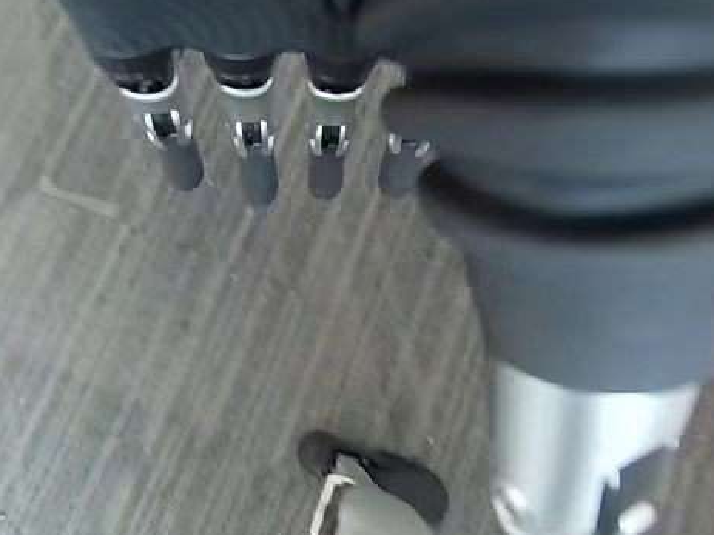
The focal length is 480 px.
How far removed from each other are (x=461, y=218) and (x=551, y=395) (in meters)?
0.03

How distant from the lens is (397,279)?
66.4cm

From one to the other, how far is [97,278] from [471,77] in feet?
2.33

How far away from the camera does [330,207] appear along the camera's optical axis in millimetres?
687

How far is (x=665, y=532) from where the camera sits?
0.60m

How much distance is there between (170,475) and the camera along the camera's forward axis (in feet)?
1.98

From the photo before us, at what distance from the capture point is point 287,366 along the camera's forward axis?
0.64 metres

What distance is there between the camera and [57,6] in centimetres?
76.3

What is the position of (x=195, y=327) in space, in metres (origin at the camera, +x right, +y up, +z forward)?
(-0.222, -0.082, 0.646)

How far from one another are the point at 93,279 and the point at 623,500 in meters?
0.71

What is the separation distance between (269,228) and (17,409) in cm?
41.9

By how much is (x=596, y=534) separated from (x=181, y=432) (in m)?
0.62

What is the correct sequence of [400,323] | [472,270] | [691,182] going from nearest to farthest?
[691,182] < [472,270] < [400,323]

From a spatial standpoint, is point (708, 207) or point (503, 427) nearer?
point (708, 207)

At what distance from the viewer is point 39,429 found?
61.4 centimetres

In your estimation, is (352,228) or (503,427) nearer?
(503,427)

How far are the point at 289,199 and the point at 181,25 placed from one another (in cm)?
61.4

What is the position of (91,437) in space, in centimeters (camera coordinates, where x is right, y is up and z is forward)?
(-35.2, -22.5, 61.2)

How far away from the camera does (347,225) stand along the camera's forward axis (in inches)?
26.81

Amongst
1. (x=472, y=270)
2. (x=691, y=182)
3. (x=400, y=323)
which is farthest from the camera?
(x=400, y=323)

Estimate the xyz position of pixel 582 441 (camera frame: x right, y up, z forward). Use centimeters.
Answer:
(3.3, -2.6, 7.3)

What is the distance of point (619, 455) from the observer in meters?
0.07

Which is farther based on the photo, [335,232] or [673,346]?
[335,232]
